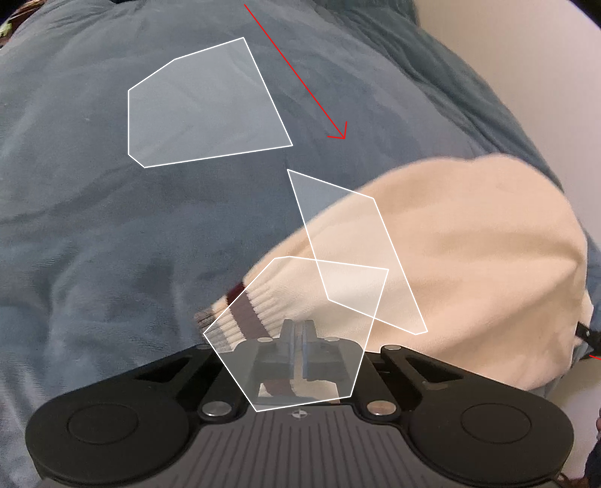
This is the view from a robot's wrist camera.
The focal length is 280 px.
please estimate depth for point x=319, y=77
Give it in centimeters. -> 32.5
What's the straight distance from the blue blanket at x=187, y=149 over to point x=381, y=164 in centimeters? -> 20.3
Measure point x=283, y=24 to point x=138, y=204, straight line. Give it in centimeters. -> 42.2
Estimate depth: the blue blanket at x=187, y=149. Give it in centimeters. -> 23.2
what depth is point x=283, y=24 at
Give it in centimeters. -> 37.6
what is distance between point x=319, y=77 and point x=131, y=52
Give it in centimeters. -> 28.3
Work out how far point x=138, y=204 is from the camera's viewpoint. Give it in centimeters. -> 19.9
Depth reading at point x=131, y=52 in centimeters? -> 26.5
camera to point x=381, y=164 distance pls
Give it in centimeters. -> 29.6
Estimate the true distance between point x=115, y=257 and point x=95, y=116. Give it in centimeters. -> 17.1
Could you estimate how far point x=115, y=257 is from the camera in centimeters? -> 17.8
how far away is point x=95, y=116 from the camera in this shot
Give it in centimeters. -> 20.8
